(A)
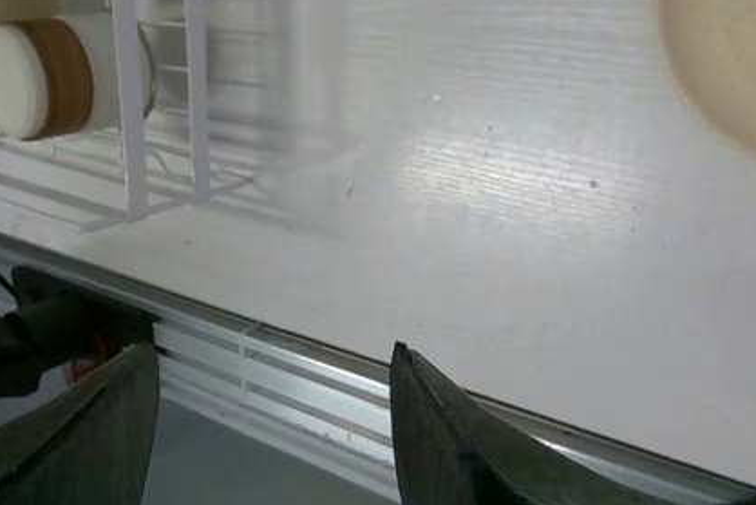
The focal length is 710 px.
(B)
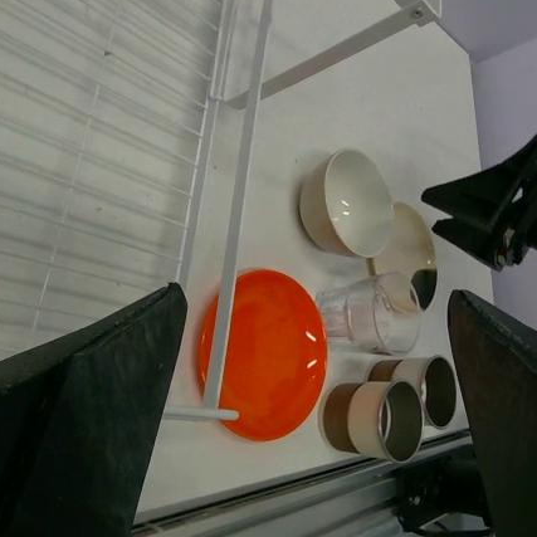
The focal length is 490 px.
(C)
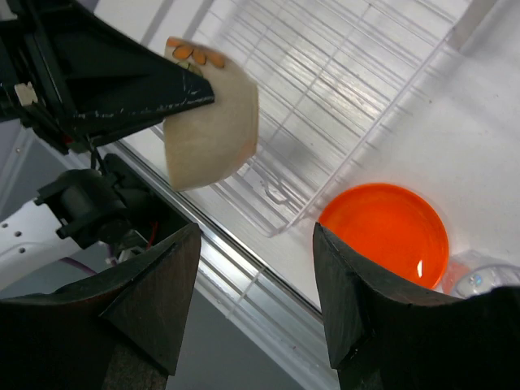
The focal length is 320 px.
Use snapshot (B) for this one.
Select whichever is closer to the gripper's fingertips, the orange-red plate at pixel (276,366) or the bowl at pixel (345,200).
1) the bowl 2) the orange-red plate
2
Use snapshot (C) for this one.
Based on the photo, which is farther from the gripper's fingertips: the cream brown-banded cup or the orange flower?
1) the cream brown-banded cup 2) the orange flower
2
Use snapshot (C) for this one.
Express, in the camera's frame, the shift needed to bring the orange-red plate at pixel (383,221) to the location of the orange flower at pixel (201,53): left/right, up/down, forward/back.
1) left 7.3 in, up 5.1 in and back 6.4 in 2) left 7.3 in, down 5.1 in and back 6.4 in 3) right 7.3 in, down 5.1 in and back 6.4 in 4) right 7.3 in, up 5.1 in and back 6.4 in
1
